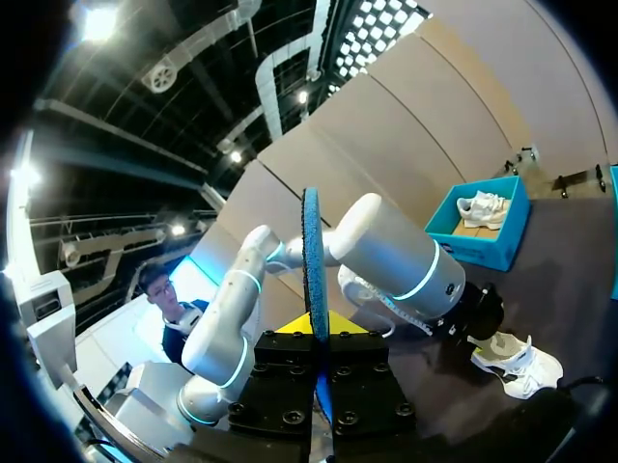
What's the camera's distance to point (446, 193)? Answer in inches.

73.0

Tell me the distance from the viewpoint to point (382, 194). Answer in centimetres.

191.0

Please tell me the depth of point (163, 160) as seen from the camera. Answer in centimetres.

398.9

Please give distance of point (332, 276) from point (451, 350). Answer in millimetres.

1475

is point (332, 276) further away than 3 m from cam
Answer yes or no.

no

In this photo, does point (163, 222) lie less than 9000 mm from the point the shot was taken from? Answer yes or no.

yes

